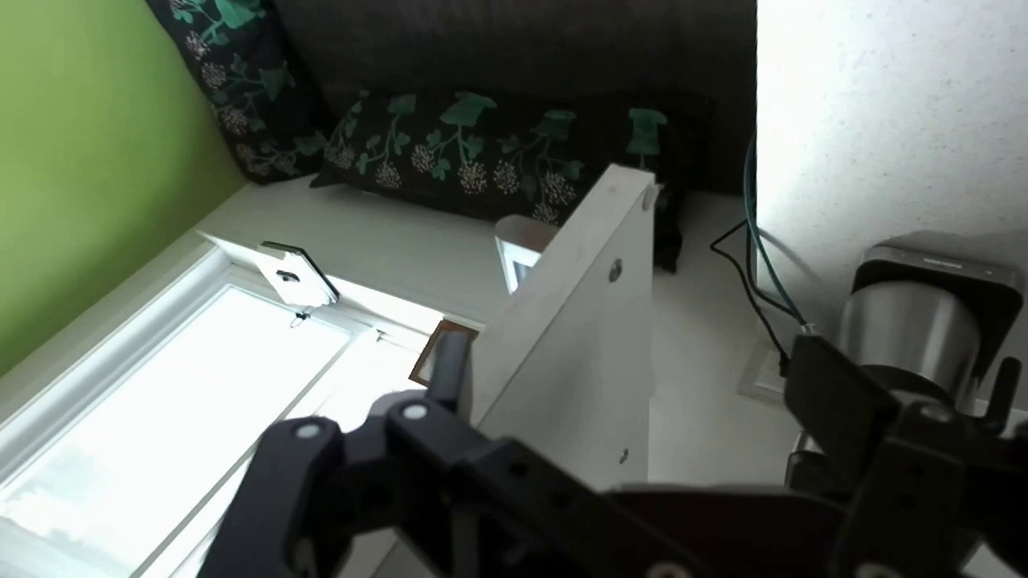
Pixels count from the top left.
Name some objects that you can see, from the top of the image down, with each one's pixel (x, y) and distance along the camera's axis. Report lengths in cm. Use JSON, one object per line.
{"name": "dark gray sofa", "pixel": [543, 47], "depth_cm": 130.0}
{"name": "black floral pillow", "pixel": [275, 120], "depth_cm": 174.7}
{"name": "black floral pillow", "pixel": [491, 156], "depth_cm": 135.5}
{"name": "white wooden board", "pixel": [564, 370], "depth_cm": 23.7}
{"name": "white power outlet", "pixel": [761, 380], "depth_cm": 97.1}
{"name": "white window", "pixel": [128, 463], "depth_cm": 129.1}

